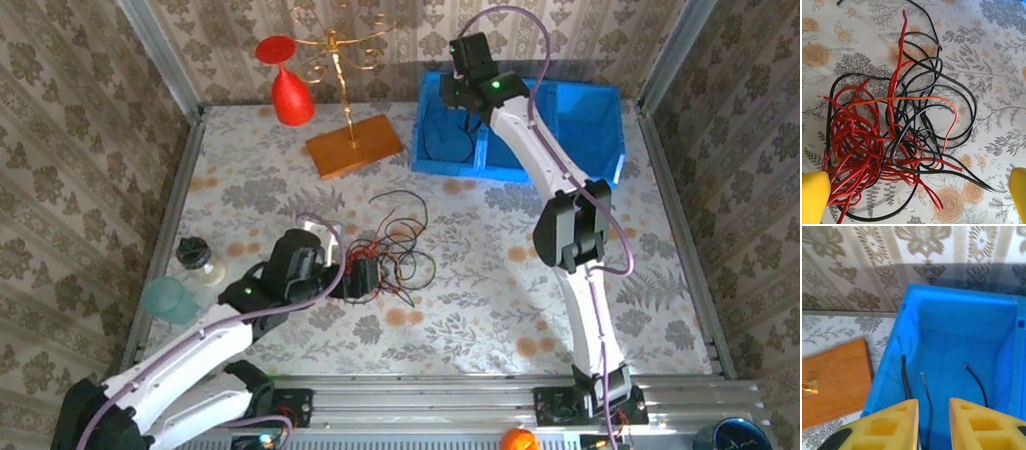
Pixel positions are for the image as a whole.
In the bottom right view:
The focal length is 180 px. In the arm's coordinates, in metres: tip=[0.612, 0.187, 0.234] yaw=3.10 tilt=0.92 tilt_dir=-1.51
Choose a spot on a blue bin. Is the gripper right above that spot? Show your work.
Blue bin: pixel (958, 318)
Going straight down, the gripper lands at: (950, 423)
Gap right in the image ≈ 0.022 m
Gap up in the image ≈ 0.137 m
Image right, in the arm's axes = (cos(yaw), sin(yaw)) = (cos(3.10), sin(3.10)) = (-0.999, 0.042)
Image up, in the arm's axes = (-sin(yaw), cos(yaw)) = (-0.042, -0.999)
Move = gap right × image right + gap up × image up = 0.022 × (-0.999, 0.042) + 0.137 × (-0.042, -0.999) = (-0.028, -0.136) m
Target = tip + move = (0.612, 0.187) + (-0.028, -0.136) = (0.584, 0.051) m
Distance to move = √((-0.028)² + (-0.136)²) = 0.139 m
Lined up (within 0.02 m)? 0.139 ≥ 0.02, so no
